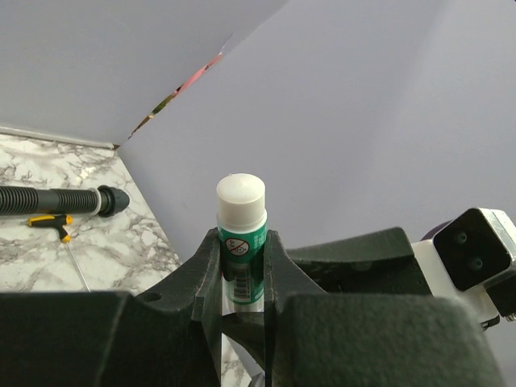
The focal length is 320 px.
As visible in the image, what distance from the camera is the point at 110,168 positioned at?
2.686 ft

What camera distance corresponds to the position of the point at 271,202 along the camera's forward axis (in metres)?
0.799

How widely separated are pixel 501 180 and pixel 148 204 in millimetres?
840

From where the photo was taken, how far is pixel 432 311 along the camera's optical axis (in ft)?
0.110

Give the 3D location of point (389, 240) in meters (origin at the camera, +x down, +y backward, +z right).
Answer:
(0.028, -0.201, 0.082)

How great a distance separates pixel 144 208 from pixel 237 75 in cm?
42.8

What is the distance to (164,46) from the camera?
698 mm

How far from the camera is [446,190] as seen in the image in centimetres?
67.7

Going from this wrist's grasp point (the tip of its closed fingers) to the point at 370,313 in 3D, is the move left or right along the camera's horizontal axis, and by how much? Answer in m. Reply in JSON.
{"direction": "right", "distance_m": 0.018}

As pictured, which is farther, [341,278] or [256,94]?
[256,94]

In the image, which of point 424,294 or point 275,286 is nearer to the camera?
point 275,286

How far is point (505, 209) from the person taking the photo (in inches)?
25.42

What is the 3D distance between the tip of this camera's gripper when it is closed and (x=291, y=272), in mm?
58

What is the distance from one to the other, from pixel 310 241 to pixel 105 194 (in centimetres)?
47.3

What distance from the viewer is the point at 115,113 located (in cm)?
79.6

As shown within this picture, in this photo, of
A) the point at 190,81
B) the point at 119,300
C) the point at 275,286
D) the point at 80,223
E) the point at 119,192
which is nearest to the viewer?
the point at 119,300

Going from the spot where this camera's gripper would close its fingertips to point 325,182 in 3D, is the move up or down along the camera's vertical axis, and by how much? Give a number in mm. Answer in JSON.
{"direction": "up", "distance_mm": 54}

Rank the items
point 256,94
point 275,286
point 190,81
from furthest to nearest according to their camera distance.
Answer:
point 190,81 > point 256,94 > point 275,286

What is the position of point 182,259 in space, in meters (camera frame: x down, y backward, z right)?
(0.170, -0.856, -0.214)

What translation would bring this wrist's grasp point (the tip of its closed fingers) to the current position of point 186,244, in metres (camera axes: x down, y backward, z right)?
(0.111, -0.718, -0.199)

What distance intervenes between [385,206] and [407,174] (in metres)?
0.085

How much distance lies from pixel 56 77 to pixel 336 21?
24.07 inches

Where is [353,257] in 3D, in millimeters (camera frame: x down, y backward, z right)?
(37, -195, 57)

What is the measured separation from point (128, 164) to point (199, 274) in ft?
2.962

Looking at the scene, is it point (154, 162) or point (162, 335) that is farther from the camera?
point (154, 162)

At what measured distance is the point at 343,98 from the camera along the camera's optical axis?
735 millimetres

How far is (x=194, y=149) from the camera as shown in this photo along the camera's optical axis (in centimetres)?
86.3
